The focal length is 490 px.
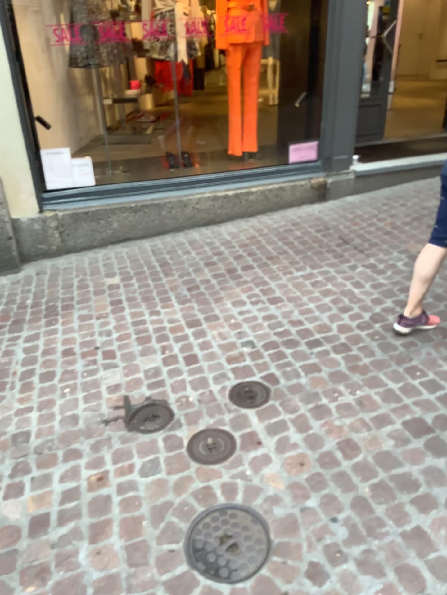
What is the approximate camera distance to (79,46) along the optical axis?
12.0 ft

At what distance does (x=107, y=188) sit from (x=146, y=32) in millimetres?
1230

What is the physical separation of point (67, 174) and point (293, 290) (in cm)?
208

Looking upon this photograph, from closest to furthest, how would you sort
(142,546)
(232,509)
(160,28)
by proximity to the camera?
(142,546) → (232,509) → (160,28)

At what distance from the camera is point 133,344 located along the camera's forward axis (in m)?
2.76

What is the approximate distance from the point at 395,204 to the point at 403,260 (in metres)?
1.10

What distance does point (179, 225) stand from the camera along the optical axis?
13.6 ft

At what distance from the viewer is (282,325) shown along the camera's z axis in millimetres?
2811

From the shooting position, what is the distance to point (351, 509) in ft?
5.65

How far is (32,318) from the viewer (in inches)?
122

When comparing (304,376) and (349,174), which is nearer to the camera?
(304,376)

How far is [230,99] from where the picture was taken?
4430 millimetres

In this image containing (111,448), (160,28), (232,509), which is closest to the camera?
(232,509)

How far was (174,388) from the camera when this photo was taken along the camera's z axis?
2.41 meters

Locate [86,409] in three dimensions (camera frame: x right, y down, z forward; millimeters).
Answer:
(-650, 564, 2320)

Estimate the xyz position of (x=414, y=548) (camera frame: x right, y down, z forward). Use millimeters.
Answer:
(620, 834, 1572)

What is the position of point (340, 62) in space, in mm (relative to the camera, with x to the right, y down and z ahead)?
(978, -1906, 4055)

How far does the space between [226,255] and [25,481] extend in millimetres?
2172

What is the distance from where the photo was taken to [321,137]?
4.39m

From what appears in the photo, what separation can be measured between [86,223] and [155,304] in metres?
1.21

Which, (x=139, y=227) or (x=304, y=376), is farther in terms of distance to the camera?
(x=139, y=227)

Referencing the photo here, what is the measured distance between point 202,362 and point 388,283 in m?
1.36
